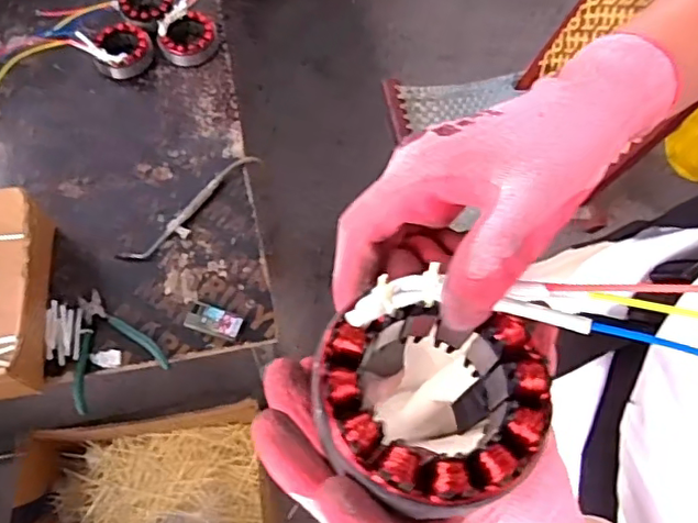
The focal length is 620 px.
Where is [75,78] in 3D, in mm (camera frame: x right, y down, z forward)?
(-418, -280, 949)

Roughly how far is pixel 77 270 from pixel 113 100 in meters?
0.28

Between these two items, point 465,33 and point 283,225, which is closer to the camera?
point 283,225

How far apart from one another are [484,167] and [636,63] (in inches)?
3.37

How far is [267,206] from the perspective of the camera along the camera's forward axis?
1479 mm

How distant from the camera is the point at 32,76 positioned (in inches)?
37.45

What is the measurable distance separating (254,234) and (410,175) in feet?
1.99

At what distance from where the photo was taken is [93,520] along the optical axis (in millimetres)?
1009

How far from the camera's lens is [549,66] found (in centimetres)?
108.9

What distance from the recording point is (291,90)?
5.464ft

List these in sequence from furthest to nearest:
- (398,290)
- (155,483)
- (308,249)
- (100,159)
(308,249) → (155,483) → (100,159) → (398,290)

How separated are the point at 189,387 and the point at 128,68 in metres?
0.59

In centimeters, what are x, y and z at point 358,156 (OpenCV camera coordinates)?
(2.5, -26.8, 158.9)

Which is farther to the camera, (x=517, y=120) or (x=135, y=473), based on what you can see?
(x=135, y=473)

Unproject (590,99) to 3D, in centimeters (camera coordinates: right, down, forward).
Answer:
(9.8, -6.6, 25.3)

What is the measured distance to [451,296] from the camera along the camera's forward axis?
209mm

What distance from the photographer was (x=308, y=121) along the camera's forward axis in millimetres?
1615

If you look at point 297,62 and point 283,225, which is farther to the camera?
point 297,62

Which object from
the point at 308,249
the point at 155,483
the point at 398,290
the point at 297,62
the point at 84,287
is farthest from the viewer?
the point at 297,62

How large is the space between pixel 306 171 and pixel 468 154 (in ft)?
4.34

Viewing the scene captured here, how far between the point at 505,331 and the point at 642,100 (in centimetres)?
11.7

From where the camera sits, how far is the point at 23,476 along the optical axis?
100.7 cm

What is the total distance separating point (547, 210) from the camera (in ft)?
0.74
